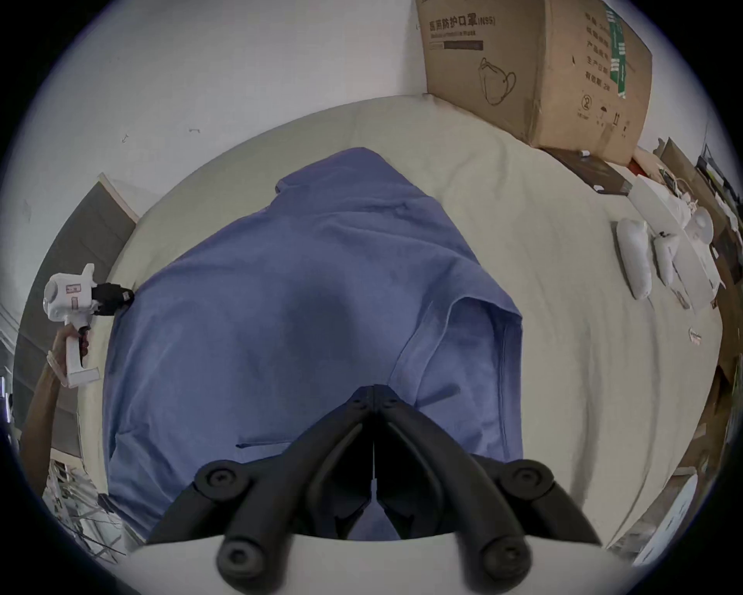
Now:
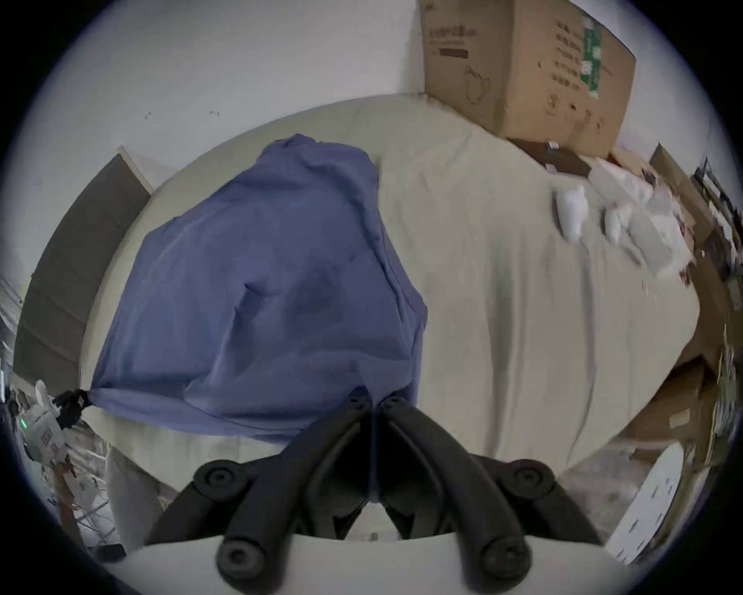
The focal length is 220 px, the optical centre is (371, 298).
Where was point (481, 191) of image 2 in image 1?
[548, 236]
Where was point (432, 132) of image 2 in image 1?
[459, 142]
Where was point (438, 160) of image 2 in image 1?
[482, 185]
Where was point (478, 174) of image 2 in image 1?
[536, 206]
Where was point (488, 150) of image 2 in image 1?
[532, 168]
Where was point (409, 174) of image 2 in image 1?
[452, 210]
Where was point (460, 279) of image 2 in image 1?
[546, 400]
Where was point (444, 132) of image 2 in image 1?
[473, 142]
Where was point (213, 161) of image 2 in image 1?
[195, 187]
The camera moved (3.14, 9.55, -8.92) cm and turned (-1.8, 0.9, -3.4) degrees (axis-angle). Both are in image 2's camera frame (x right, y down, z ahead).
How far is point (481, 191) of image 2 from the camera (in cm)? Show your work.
Match in image 1: (548, 236)
Lens distortion: too large to triangulate
Depth by eye ~ 27.2 cm
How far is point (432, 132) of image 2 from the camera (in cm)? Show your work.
Match in image 1: (459, 142)
Lens distortion: too large to triangulate
Depth by eye ~ 39.4 cm
